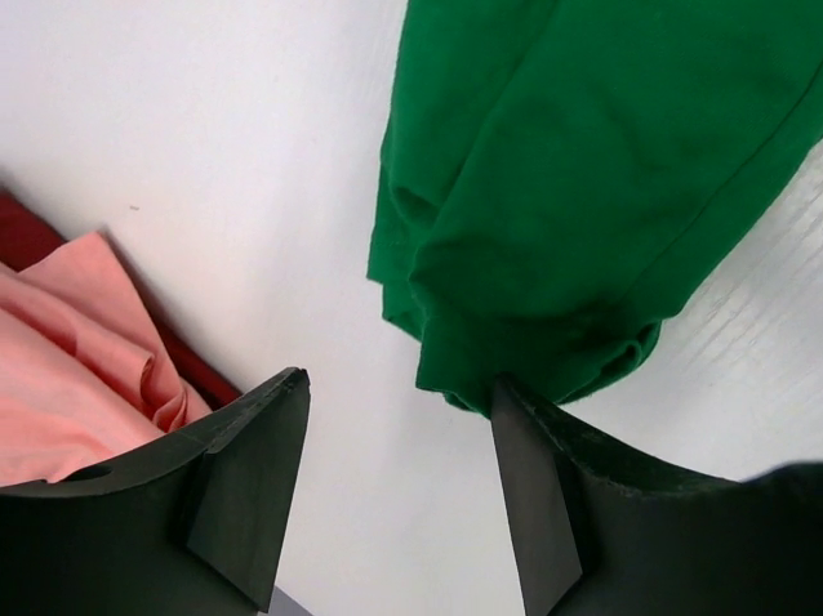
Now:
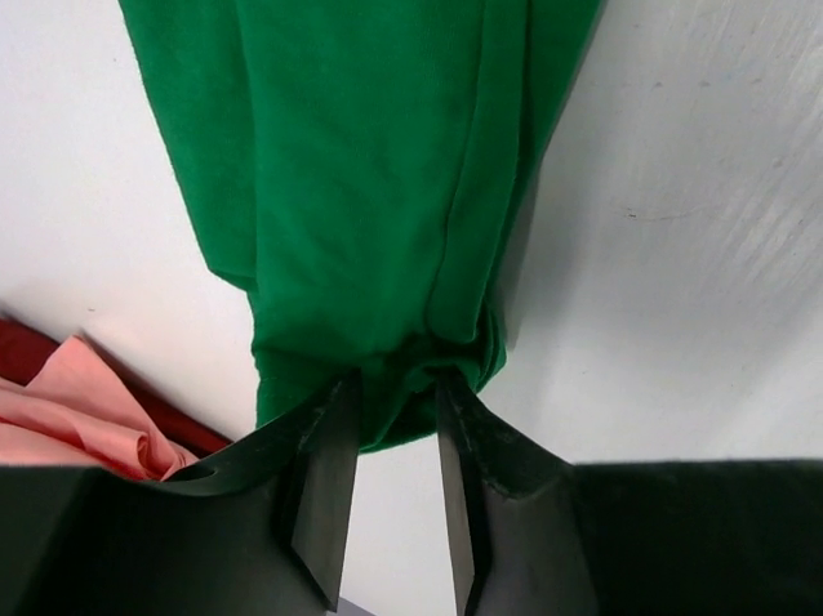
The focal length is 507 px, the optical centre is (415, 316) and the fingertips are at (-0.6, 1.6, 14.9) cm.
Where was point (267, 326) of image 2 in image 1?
[432, 256]
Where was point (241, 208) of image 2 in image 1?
[462, 130]
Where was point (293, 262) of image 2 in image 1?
[498, 207]
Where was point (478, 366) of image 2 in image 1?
[634, 358]
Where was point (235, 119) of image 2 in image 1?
[503, 42]
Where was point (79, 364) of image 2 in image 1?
[92, 263]
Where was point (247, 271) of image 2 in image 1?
[435, 197]
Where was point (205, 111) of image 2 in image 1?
[480, 20]
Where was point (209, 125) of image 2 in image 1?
[477, 35]
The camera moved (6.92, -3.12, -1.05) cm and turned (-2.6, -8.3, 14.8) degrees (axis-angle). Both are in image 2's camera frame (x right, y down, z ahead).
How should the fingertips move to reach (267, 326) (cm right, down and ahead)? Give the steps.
In image 1: (432, 256)
Lens distortion: small
With the camera's turn undone = (432, 256) rotated by (2.6, 8.3, -14.8) degrees = (487, 220)
Shift in x = 487 - 267 = 220 px
Pixels from centre = 487 - 415 = 72 px
Depth = (focal length * move right - pixels from centre * move ahead) / shift = (507 * 6.92 - 72 * (-1.05)) / 220 = (3508.44 - (-75.6)) / 220 = 3584.04 / 220 = 16.3 cm
Right of the camera = (x - centre x) * depth / focal length = (267 - 415) * 16.3 / 507 = -4.8 cm
Down from the camera = (y - centre y) * depth / focal length = (326 - 316) * 16.3 / 507 = 0.3 cm
Offset = (right, down, depth) - fingertips = (-4.8, 0.3, 16.3) - (-0.6, 1.6, 14.9) = (-4.2, -1.3, 1.4) cm
Between the fingers? no
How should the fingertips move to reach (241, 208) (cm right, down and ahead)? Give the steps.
In image 1: (462, 130)
Lens distortion: small
With the camera's turn undone = (462, 130) rotated by (2.6, 8.3, -14.8) degrees = (484, 84)
Shift in x = 484 - 241 = 243 px
Pixels from centre = 484 - 415 = 69 px
Depth = (focal length * move right - pixels from centre * move ahead) / shift = (507 * 6.92 - 69 * (-1.05)) / 243 = (3508.44 - (-72.45)) / 243 = 3580.89 / 243 = 14.7 cm
Right of the camera = (x - centre x) * depth / focal length = (241 - 415) * 14.7 / 507 = -5.0 cm
Down from the camera = (y - centre y) * depth / focal length = (208 - 316) * 14.7 / 507 = -3.1 cm
Offset = (right, down, depth) - fingertips = (-5.0, -3.1, 14.7) - (-0.6, 1.6, 14.9) = (-4.4, -4.7, -0.2) cm
Between the fingers? no
